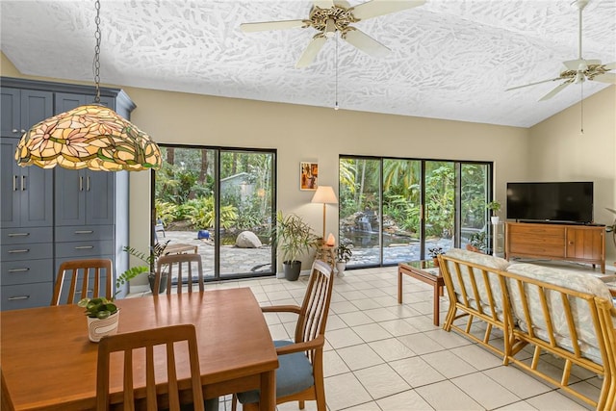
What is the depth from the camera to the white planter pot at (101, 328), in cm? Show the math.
Edges: (119, 309), (90, 341)
Actual size parallel to the image plane ≈ 20.6 cm
Apparent size = √((119 - 90)² + (341 - 309)²) = 43 px
Focal length ≈ 300 px
Depth = focal length · actual size / apparent size = 300 · 20.6 / 43 = 143.7 cm
